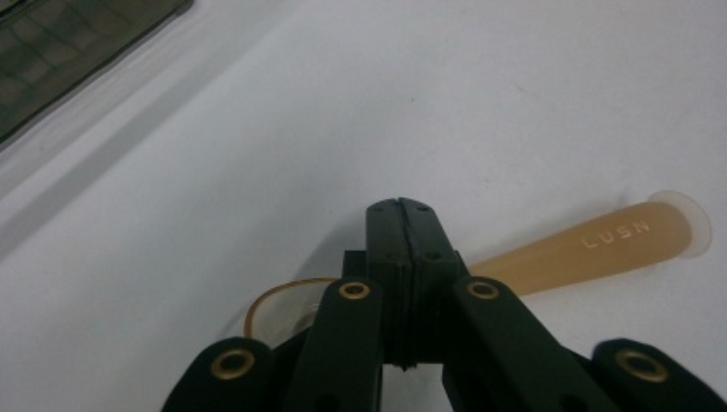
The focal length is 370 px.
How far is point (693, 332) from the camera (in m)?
0.112
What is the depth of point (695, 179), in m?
0.131
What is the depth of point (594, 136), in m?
0.136
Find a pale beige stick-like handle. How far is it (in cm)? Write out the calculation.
Position in the image: (657, 230)
Endpoints: (584, 223), (596, 277)
Size in pixels = √((596 - 584)² + (277 - 223)²) = 55 px
Physical size ≈ 1.5 cm
Distance = focal length · physical size / size in pixels = 370 · 1.5 / 55 = 10.1 cm
